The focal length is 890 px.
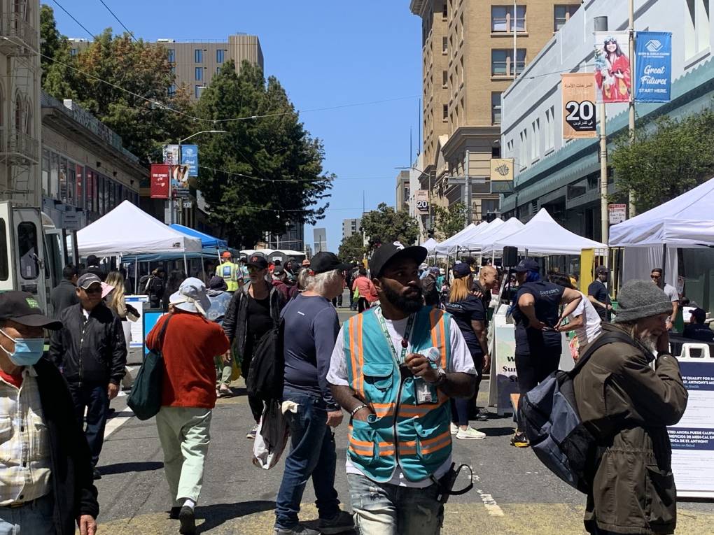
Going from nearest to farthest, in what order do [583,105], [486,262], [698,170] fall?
[698,170], [583,105], [486,262]

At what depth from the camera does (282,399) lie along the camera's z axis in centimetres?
588

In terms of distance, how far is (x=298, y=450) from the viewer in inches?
227

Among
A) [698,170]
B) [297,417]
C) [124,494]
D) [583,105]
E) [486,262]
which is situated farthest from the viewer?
[486,262]

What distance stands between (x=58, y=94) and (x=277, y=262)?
34.0 meters

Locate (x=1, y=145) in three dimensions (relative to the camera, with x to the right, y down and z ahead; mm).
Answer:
(-11795, -4044, 29625)

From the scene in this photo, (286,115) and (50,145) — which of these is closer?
(50,145)

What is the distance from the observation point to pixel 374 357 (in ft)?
13.0

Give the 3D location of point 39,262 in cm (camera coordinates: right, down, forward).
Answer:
(-503, -8, 1414)

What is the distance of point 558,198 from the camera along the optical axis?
38.7 meters

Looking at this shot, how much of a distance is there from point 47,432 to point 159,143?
5163cm

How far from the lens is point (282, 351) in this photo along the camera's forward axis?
5965 millimetres

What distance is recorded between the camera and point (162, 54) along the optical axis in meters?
54.4

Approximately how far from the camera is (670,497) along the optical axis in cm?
400

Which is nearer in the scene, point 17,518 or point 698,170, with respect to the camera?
point 17,518

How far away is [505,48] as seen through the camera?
198 feet

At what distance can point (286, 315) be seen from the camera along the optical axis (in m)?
6.05

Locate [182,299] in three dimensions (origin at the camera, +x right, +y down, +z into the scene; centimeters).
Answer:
(-127, 23, 650)

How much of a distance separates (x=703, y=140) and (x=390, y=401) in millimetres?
16895

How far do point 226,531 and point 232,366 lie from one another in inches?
243

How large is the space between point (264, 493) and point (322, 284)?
87.5 inches

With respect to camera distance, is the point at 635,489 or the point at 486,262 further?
the point at 486,262

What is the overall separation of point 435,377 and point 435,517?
671 mm
